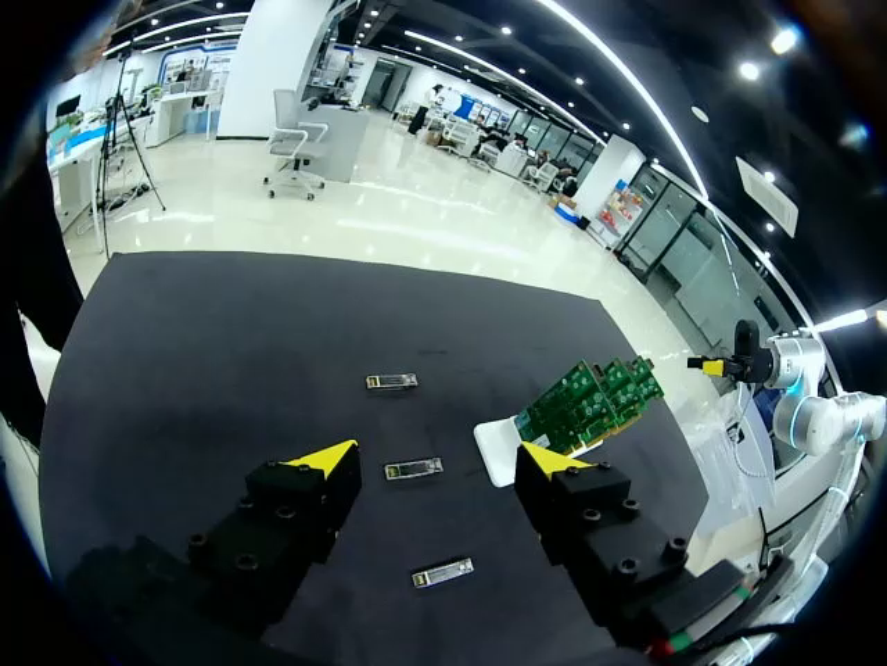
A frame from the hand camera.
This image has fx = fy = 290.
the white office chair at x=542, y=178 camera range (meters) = 5.659
